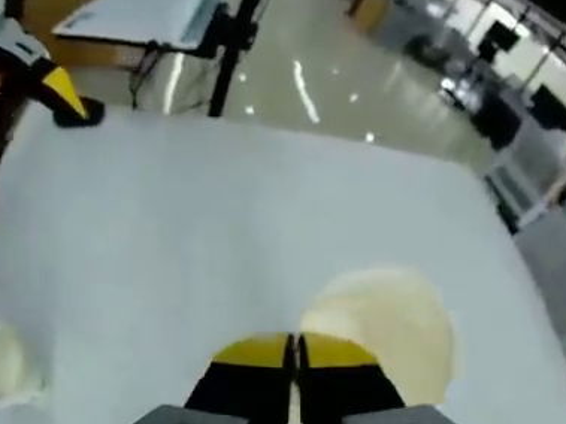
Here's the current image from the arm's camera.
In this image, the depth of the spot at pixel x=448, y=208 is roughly 28.2 inches.
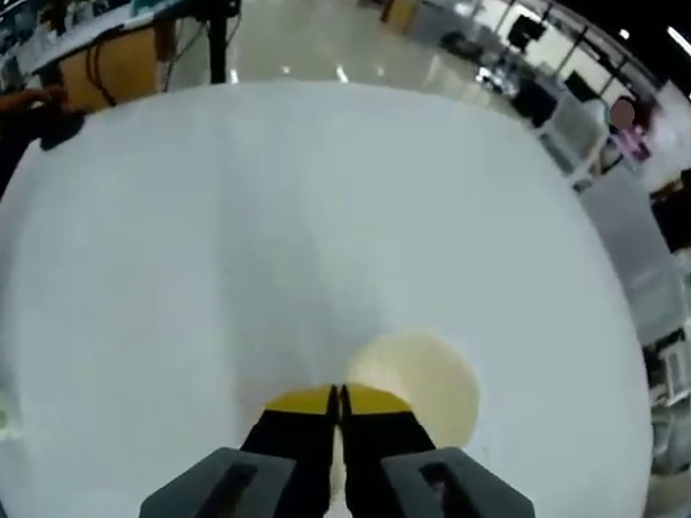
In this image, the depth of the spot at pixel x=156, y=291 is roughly 7.8 inches.
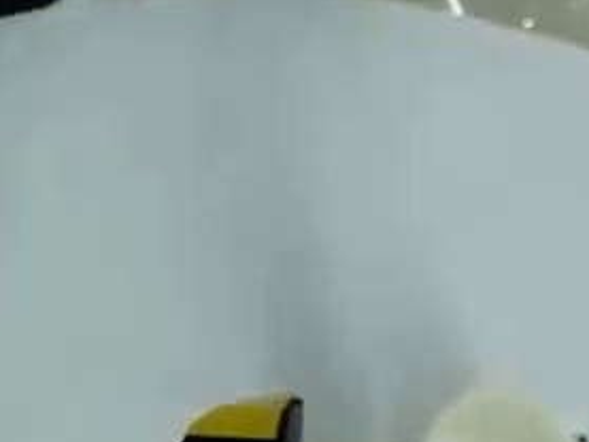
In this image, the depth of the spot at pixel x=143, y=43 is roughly 15.0 inches.
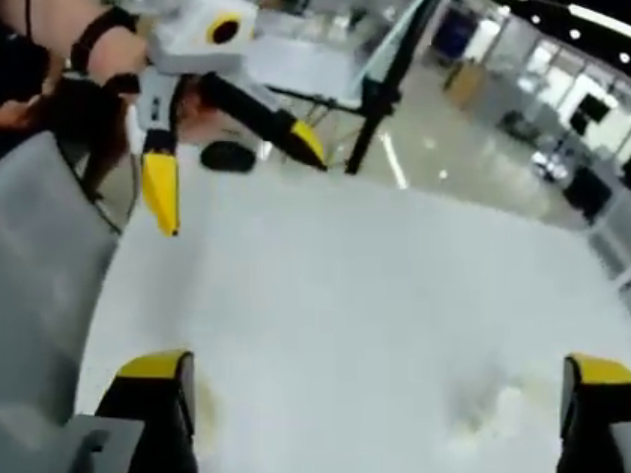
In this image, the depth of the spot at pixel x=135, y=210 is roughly 15.9 inches.
